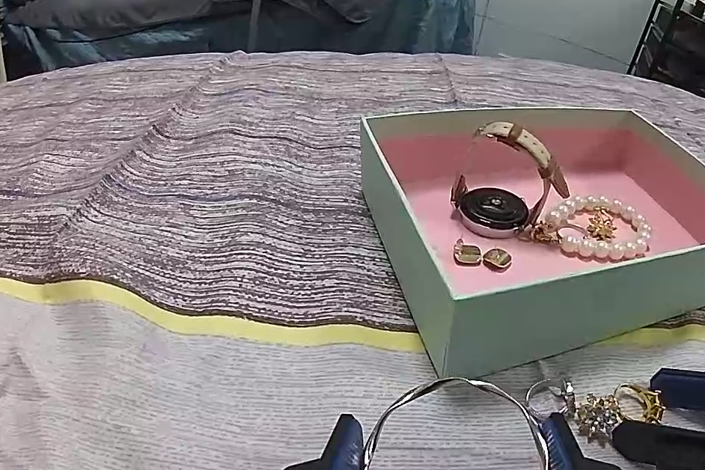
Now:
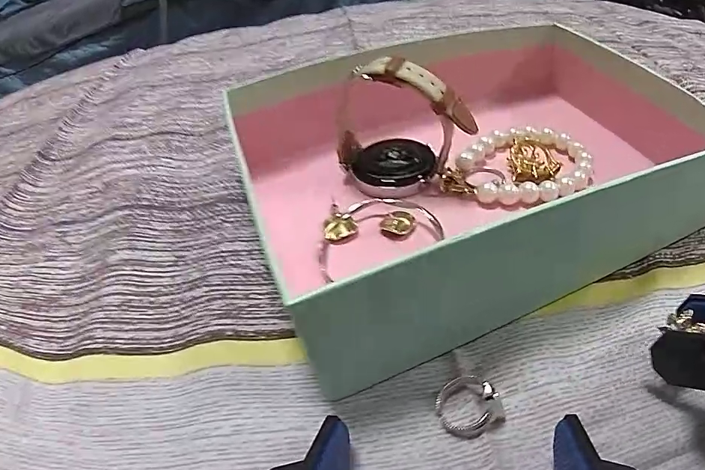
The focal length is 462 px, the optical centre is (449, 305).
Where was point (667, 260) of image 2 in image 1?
[699, 319]
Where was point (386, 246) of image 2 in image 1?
[489, 274]
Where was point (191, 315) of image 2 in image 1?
[322, 300]
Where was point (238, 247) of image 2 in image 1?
[362, 252]
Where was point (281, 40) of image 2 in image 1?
[382, 74]
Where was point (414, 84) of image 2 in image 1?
[529, 150]
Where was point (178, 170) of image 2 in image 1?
[299, 175]
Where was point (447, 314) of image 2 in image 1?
[545, 330]
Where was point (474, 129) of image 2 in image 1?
[566, 194]
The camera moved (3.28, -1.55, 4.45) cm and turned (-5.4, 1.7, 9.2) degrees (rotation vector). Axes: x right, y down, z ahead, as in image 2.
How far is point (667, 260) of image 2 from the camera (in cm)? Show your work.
In image 1: (699, 319)
Lens distortion: too large to triangulate
Estimated depth ≈ 18.0 cm
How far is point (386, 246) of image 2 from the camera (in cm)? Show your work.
In image 1: (489, 274)
Lens distortion: small
Without the rotation = (489, 274) rotated by (5.4, -1.7, -9.2) degrees = (467, 225)
Disparity in x = 467 - 386 = 81 px
Pixels from centre = 467 - 449 = 18 px
Depth = (focal length * move right - pixels from centre * move ahead) / disparity = (462 * 3.28 - 18 * 4.45) / 81 = (1515.36 - 80.1) / 81 = 1435.26 / 81 = 17.7 cm
